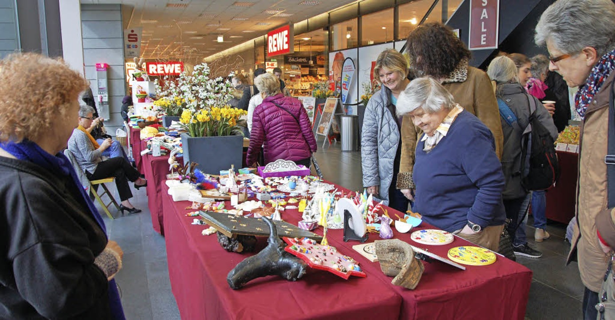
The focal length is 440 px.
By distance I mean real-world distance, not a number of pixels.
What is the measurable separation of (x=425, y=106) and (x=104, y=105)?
11617 millimetres

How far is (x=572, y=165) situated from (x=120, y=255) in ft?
13.0

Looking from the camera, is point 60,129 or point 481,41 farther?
point 481,41

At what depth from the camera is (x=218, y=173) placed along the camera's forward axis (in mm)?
3020

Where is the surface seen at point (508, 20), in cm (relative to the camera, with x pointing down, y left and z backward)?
(-186, -268, -585)

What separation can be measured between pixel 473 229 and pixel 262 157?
9.84 feet

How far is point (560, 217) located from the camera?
4102 millimetres

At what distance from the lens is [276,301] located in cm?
120

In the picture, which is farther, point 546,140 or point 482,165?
point 546,140

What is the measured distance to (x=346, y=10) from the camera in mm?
12398

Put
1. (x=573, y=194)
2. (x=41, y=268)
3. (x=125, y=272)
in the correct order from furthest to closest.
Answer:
(x=573, y=194) > (x=125, y=272) > (x=41, y=268)

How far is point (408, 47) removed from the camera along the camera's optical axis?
95.7 inches

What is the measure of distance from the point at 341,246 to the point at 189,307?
0.74 metres

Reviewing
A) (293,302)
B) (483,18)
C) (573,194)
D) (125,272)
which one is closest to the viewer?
(293,302)

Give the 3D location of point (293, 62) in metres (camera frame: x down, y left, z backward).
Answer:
(-3.59, 0.52, -16.25)

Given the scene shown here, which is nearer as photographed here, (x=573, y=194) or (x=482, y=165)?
(x=482, y=165)

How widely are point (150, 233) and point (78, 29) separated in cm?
384

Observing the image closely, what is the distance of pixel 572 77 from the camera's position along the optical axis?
54.9 inches

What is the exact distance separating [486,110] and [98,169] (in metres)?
3.88

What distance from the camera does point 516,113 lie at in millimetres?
2848

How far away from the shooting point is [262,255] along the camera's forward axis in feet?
4.32

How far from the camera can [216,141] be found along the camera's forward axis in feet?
9.83

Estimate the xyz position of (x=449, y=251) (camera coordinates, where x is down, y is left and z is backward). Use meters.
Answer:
(0.32, -0.50, -1.53)
